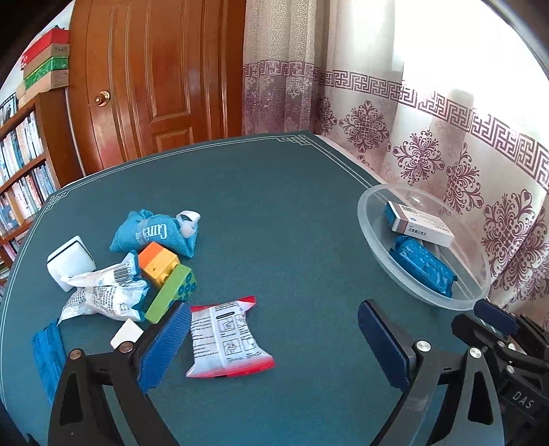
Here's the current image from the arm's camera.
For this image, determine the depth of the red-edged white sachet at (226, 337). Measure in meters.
0.138 meters.
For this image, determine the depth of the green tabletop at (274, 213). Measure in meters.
0.280 meters.
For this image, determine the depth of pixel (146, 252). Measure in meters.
0.180 meters.
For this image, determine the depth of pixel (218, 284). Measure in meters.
0.199 meters.
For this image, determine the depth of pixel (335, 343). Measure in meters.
0.162 meters.
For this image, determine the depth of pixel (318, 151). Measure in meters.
0.439 meters.
